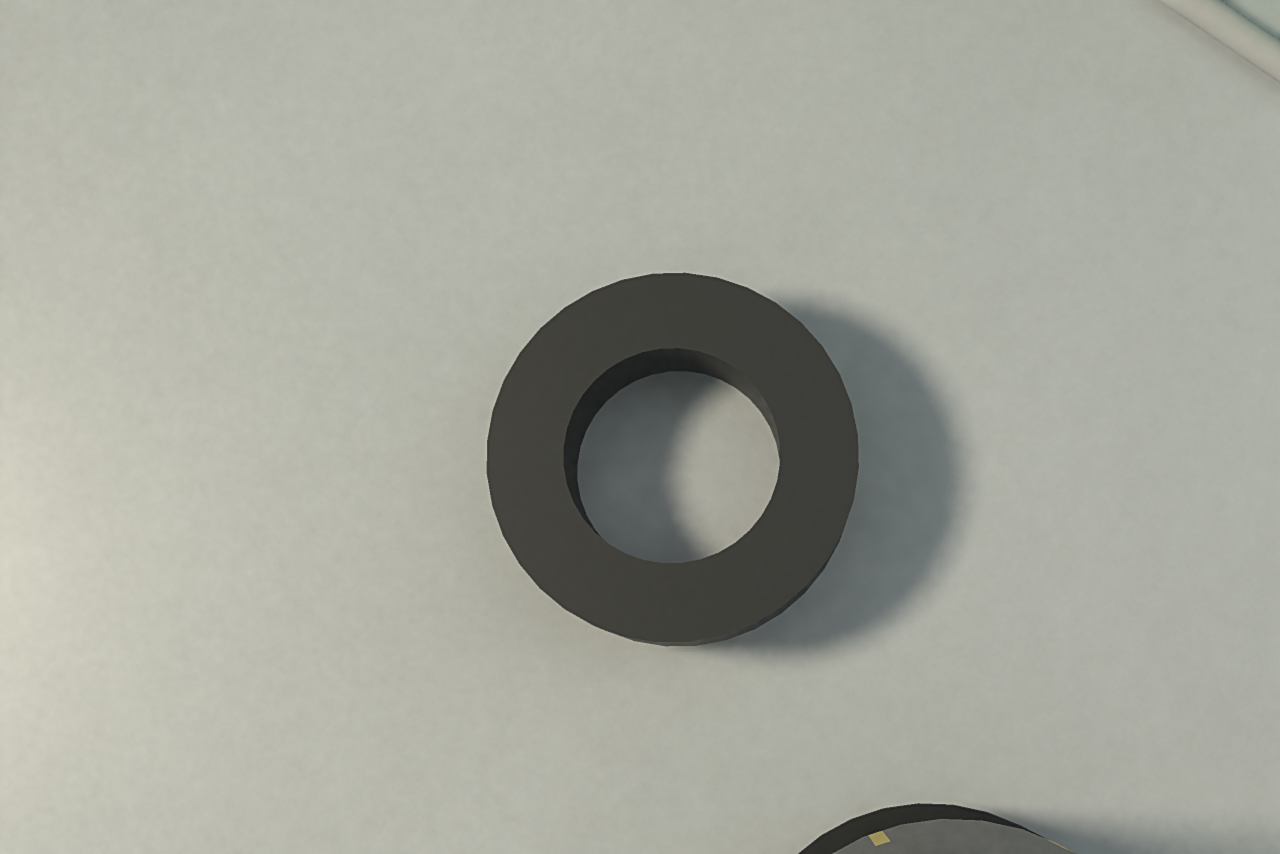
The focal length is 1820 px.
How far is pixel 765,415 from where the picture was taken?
11.1 in
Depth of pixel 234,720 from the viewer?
11.2 in
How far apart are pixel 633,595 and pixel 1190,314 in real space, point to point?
3.9 in
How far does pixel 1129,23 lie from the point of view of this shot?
11.5 in
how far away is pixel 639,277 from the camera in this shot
10.7 in
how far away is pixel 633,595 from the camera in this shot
10.4 in
